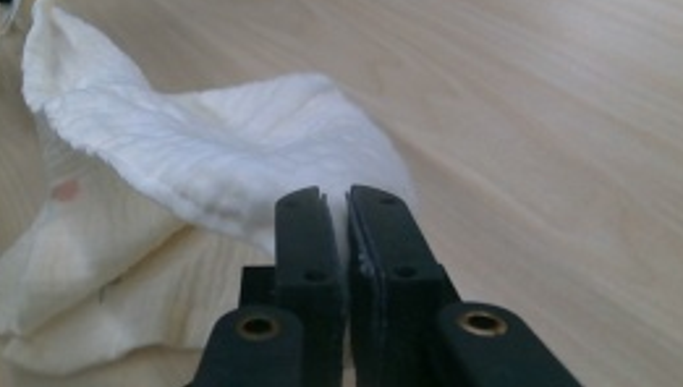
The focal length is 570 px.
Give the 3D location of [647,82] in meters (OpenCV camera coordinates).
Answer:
(0.130, -0.048, 0.257)

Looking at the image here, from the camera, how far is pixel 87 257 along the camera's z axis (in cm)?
22.9

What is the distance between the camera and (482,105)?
0.266 meters

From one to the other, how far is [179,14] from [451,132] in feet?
0.738

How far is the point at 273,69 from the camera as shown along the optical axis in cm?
31.7

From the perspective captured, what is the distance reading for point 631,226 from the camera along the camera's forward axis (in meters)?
0.211

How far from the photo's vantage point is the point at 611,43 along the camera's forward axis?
27.8cm

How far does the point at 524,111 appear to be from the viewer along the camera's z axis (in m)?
0.259

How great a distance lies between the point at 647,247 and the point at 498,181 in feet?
0.186

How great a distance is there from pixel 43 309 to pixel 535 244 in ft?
0.639

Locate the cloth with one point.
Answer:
[176, 150]

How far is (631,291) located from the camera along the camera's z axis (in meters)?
0.195

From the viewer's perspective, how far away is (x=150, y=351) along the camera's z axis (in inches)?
8.25

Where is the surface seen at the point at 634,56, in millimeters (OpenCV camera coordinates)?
(130, -62, 269)

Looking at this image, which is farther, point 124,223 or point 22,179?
point 22,179

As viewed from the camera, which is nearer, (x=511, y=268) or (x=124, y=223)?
(x=511, y=268)

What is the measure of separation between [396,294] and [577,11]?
268 mm

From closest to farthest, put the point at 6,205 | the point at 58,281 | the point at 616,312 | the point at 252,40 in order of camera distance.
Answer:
the point at 616,312 < the point at 58,281 < the point at 6,205 < the point at 252,40
